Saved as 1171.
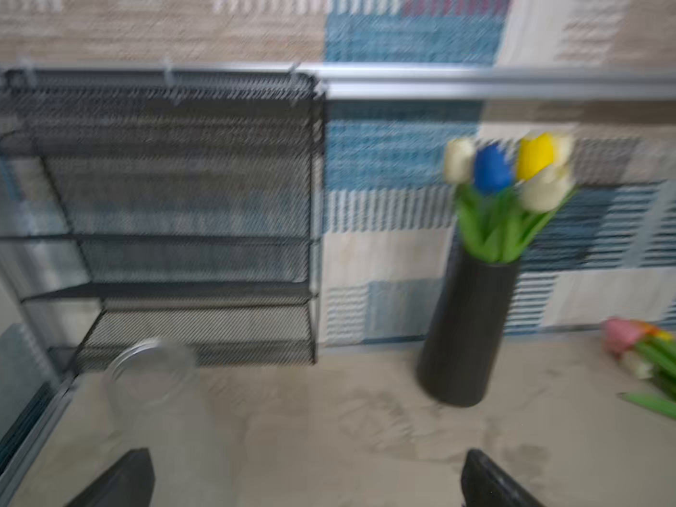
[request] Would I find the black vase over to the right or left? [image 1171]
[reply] right
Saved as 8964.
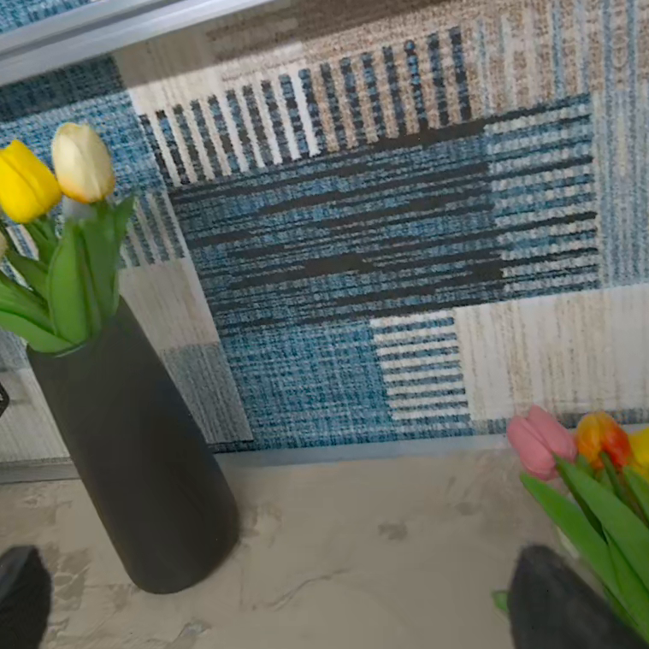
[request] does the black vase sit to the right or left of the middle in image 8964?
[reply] left
